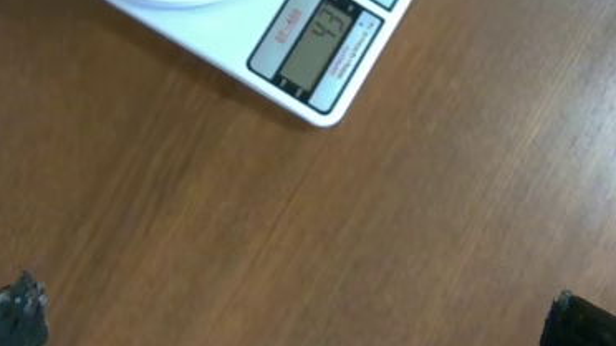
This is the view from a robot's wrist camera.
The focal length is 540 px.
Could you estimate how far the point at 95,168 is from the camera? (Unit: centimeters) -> 31.8 cm
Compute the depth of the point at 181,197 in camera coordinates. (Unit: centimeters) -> 31.7 cm
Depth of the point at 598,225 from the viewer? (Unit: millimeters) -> 320 mm
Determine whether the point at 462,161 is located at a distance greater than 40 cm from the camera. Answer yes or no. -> No
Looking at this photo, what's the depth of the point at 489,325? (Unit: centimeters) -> 31.4 cm
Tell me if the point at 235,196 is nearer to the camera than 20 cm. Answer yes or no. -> No
